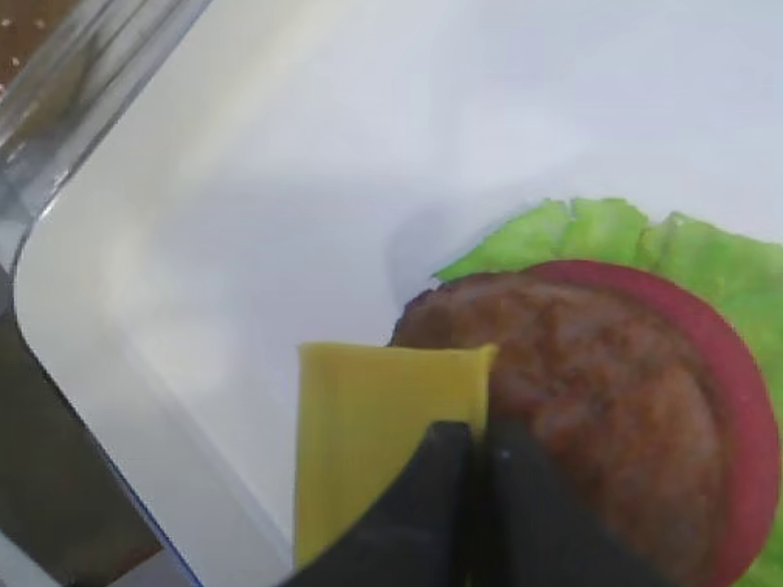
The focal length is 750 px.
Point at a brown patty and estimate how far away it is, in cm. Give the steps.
Position in the image: (597, 377)
Edge pixels: (466, 278), (720, 494)
Size in the image = √((720 - 466)² + (494 - 278)²) = 333 px
Real size ≈ 7.2 cm
Distance = focal length · real size / size in the image = 750 · 7.2 / 333 = 16.2 cm
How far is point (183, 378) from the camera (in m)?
0.24
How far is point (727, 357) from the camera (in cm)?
16.1
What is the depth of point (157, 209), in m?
0.25
